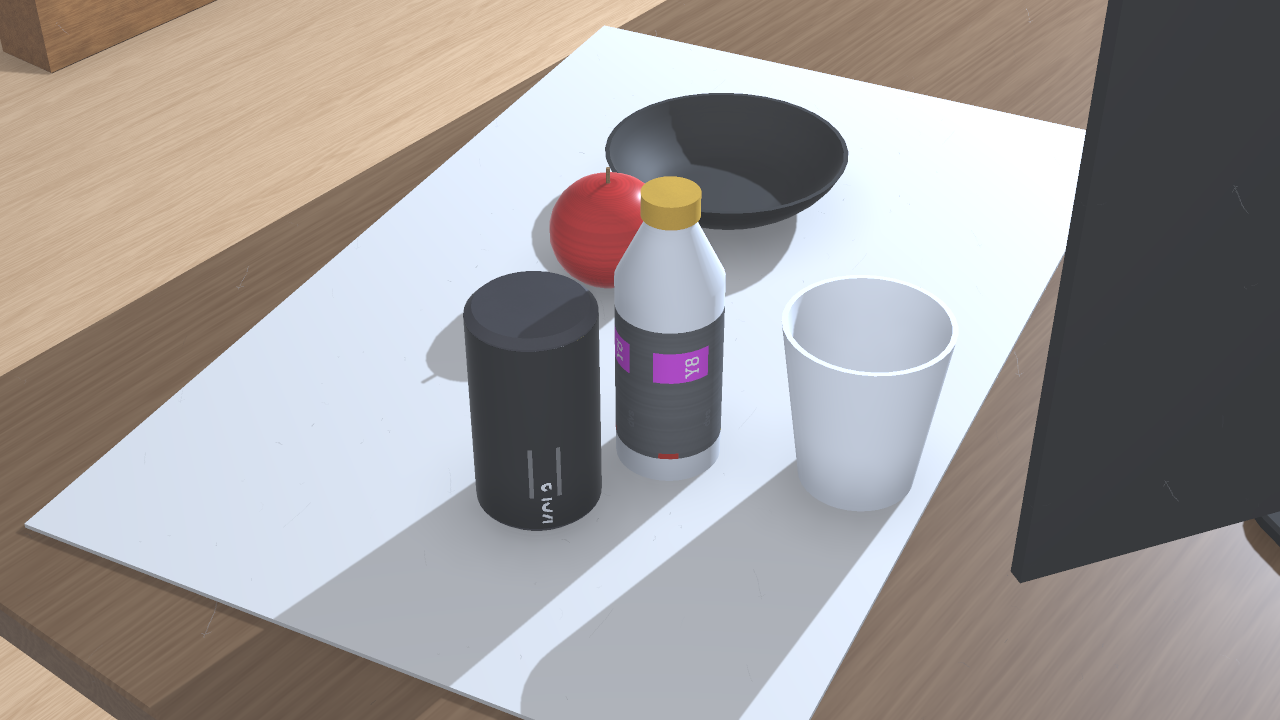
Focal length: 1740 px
In camera coordinates, the cup at (859,411) has a depth of 86cm.
The can at (534,399) and the bowl at (733,154) are 41cm apart.
Between the bowl at (733,154) and the point at (602,266), the one more in the foreground is the point at (602,266).
In this image, the depth of the bottle at (669,338) is roughly 87cm.
The can at (534,399) has a depth from the camera of 84cm.
From the viewpoint of this photo, the point at (918,193) is 116cm away.
Between the point at (61,77) and the point at (535,446), the one that lies farther from the camera is the point at (61,77).
